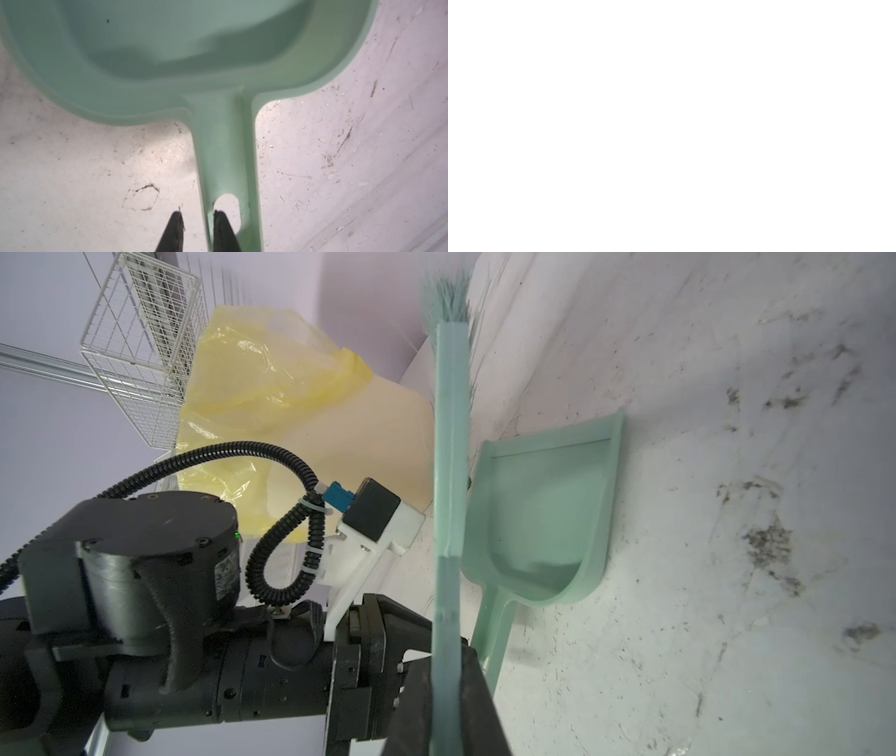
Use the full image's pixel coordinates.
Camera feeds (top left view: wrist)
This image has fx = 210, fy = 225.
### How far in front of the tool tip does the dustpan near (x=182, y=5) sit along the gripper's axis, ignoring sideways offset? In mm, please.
46 millimetres ahead.

